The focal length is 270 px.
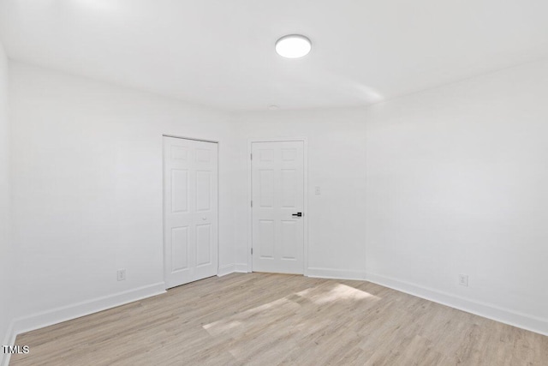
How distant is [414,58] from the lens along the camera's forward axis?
8.00 ft

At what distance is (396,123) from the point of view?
3.55m

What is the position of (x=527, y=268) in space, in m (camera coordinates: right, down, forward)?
(2.43, 0.82, 2.54)

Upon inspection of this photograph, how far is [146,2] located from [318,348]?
2.84 meters

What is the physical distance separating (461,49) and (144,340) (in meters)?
3.73

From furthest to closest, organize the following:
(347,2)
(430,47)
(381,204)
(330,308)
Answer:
(381,204), (330,308), (430,47), (347,2)

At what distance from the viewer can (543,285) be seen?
2453 mm

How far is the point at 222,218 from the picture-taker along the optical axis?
408cm

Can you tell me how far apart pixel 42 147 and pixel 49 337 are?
1.74 metres

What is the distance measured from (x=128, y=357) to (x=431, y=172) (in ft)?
11.8

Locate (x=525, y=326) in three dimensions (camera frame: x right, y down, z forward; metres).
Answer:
(2.39, 1.36, 2.52)

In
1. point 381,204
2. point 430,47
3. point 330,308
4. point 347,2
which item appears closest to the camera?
point 347,2

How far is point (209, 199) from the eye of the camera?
3938 millimetres

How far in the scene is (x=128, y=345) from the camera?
89.4 inches

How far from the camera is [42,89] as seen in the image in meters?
2.57

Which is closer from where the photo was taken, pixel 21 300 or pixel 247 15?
pixel 247 15

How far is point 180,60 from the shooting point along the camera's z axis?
2453 mm

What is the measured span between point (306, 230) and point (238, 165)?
1.46 m

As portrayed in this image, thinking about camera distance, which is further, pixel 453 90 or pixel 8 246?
pixel 453 90

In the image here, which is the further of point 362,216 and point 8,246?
point 362,216

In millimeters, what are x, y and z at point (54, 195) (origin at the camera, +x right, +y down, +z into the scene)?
(-2165, 127, 2617)

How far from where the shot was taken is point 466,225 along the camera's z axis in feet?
9.64

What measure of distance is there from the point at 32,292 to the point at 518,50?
4903 millimetres
